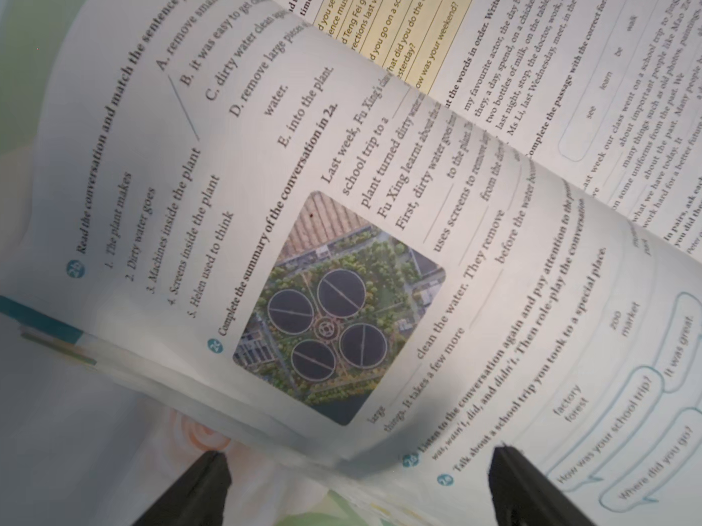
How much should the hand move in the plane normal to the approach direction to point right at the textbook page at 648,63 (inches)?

4.7 in right and 3.6 in up.

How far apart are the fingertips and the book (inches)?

Roughly 1.9 in.

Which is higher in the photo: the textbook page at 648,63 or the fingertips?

The textbook page at 648,63.

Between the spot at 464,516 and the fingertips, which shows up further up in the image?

The fingertips.

